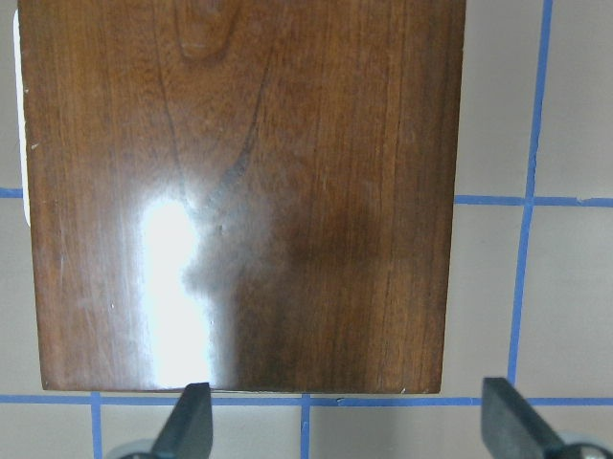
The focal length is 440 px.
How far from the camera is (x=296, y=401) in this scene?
517 mm

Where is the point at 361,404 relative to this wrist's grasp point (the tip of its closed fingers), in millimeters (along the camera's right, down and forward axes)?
(49, 145, 361)

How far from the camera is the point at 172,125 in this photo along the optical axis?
0.26 m

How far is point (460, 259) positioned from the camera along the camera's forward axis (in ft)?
1.65

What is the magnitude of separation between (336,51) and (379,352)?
19.0cm

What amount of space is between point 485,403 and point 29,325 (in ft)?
1.68

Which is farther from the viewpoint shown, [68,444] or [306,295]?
[68,444]

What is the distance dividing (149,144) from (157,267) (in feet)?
0.24

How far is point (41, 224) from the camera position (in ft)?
0.88

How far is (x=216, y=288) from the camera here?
0.916ft

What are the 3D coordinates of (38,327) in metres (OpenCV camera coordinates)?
(-0.169, 0.060, 0.278)

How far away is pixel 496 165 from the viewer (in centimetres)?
49.0

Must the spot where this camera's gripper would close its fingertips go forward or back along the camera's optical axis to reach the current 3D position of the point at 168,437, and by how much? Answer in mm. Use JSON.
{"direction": "back", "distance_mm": 47}

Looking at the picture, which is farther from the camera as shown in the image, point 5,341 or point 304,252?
point 5,341

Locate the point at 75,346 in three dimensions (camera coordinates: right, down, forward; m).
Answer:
(-0.148, 0.073, 0.280)

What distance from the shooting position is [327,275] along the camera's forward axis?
0.28 m

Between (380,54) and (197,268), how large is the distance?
6.70 inches

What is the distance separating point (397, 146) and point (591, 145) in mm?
344

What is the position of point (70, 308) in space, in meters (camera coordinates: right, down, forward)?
(-0.149, 0.048, 0.277)

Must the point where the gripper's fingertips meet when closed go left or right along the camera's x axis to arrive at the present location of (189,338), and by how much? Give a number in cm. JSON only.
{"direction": "left", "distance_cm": 8.9}

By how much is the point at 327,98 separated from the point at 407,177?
6.9 centimetres

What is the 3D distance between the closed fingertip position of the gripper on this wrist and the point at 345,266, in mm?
126

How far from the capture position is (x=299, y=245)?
0.28 meters

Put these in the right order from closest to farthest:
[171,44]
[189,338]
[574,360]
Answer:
[171,44] < [189,338] < [574,360]

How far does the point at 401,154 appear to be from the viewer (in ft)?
0.89

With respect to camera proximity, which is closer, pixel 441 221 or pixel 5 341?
pixel 441 221

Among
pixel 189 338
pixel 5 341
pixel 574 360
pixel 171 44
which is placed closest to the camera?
pixel 171 44
